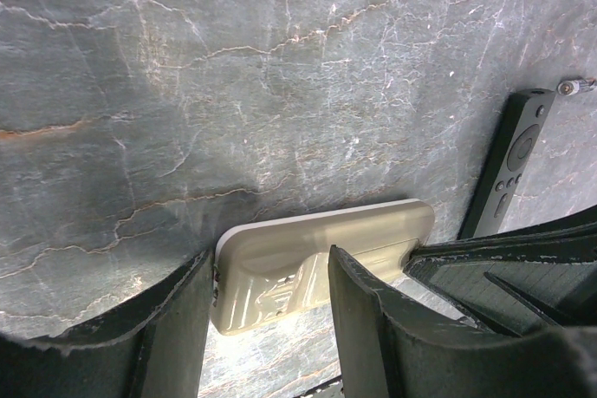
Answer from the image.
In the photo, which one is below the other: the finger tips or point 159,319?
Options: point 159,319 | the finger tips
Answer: point 159,319
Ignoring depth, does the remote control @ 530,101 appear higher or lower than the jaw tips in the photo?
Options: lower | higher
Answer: higher
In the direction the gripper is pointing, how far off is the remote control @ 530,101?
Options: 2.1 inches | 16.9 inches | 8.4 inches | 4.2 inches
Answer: 4.2 inches
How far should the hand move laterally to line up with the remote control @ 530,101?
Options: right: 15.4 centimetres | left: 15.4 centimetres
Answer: right: 15.4 centimetres
